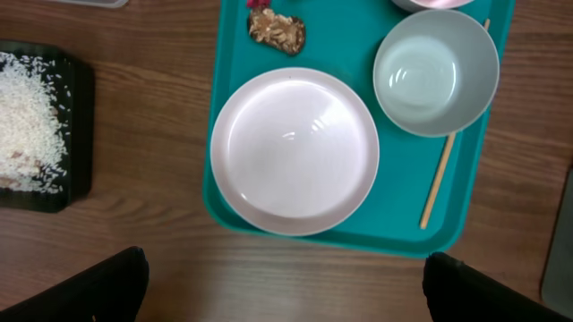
Ignoring sideways offset, the plate at pixel column 295, row 153 is ahead of the fingertips along the gripper's pointing direction by 238 millimetres.
In end-effector coordinates, the vertical delta from the gripper's pointing axis to the teal tray at pixel column 349, row 25 is 67 millimetres up.
The horizontal offset in the image from the tool tip to the black tray at pixel column 74, row 71 is 229 millimetres left.
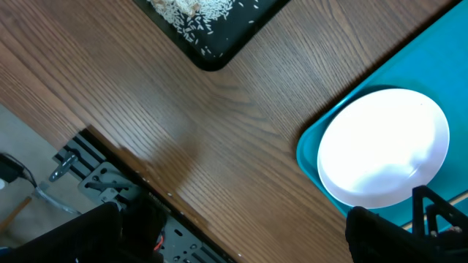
Ignoring sideways offset, the black tray at pixel column 235, row 31 is ahead of the fingertips along the gripper's pointing direction by 252 millimetres.
In end-effector coordinates, the vertical delta from the gripper's pointing axis to the teal tray at pixel column 426, row 69 is 8 millimetres up.
The horizontal offset in the image from the tool tip to the teal tray at pixel column 426, row 69 is 261 millimetres right.
